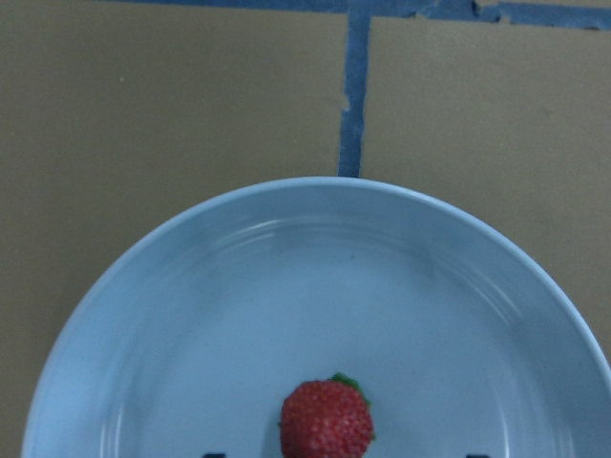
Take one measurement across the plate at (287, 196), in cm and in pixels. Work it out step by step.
Physical size ≈ 17.0 cm
Edges: (71, 317), (581, 317)
Apparent size = 581 − 71 = 510 px
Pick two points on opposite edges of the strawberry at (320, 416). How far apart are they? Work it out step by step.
Physical size ≈ 3.3 cm
Edges: (281, 416), (370, 416)
Apparent size = 370 − 281 = 89 px
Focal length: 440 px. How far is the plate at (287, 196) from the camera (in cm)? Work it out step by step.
Distance = focal length × physical size ÷ apparent size = 440 × 17.0 ÷ 510 = 14.7 cm
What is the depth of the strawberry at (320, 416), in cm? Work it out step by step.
Distance = focal length × physical size ÷ apparent size = 440 × 3.3 ÷ 89 = 16.3 cm
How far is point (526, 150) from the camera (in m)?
0.177
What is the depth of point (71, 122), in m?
0.182
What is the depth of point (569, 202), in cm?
17.4
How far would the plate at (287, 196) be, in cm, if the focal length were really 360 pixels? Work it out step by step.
Distance = focal length × physical size ÷ apparent size = 360 × 17.0 ÷ 510 = 12.0 cm
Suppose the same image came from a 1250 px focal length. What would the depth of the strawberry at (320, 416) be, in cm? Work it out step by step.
Distance = focal length × physical size ÷ apparent size = 1250 × 3.3 ÷ 89 = 46.3 cm
